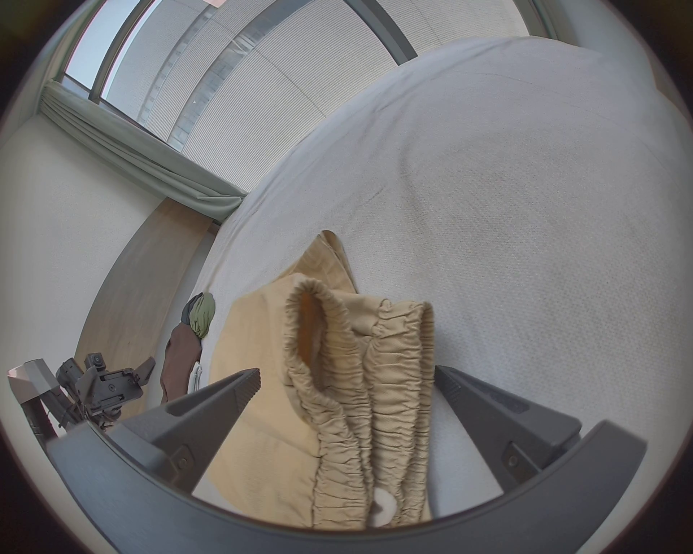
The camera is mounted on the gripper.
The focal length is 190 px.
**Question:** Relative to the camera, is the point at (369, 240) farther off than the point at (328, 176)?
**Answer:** No

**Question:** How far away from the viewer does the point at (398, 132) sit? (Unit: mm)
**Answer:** Around 216mm

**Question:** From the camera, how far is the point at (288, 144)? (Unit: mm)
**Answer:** Around 1014mm

